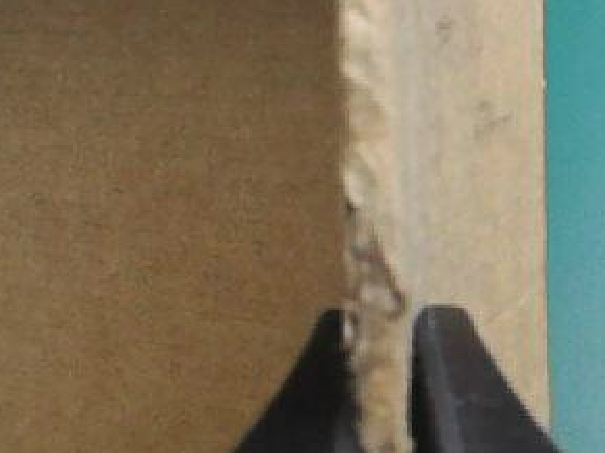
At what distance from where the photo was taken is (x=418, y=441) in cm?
10.2

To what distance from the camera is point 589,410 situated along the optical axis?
20.45 inches

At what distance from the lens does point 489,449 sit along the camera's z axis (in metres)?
0.088

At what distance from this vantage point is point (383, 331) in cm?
10.3

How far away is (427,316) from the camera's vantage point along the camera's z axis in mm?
114
